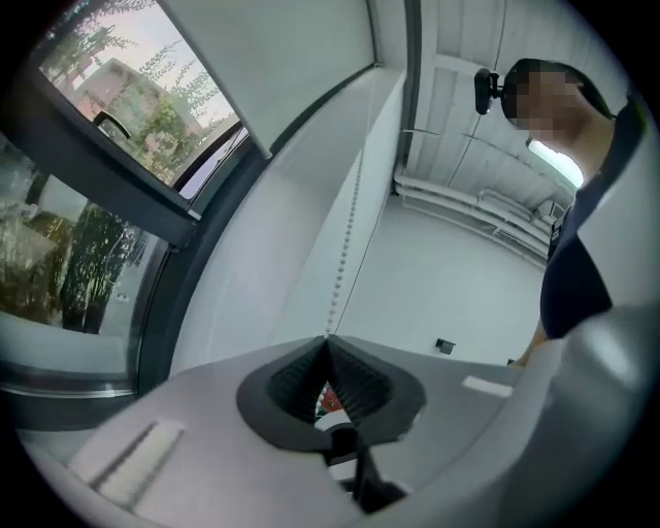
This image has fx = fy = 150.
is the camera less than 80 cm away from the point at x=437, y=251 Nope.
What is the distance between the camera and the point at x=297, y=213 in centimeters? 28.4 cm.
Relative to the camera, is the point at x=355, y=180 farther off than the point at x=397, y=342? Nope.
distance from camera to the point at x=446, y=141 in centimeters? 114.4 cm.
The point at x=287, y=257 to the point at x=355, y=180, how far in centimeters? 23.7 cm.
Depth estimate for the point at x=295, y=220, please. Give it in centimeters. 28.0 cm.
